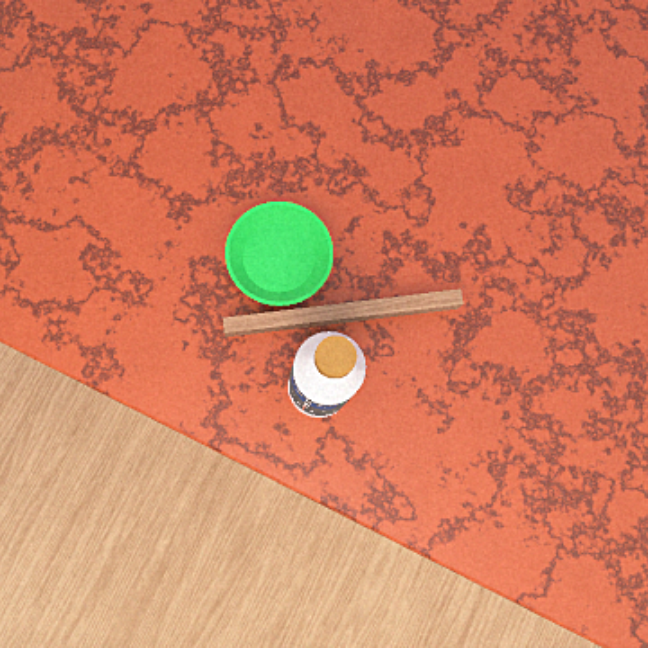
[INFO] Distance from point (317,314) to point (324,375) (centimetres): 15.3 centimetres
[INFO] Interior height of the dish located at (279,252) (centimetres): 1.5 centimetres
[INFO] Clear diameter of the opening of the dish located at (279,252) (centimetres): 9.0 centimetres
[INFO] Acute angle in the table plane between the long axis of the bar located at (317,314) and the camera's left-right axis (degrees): 8°
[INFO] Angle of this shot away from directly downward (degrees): 13°
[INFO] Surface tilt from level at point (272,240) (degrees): 0°
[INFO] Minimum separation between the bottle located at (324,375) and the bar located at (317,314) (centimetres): 2.7 centimetres
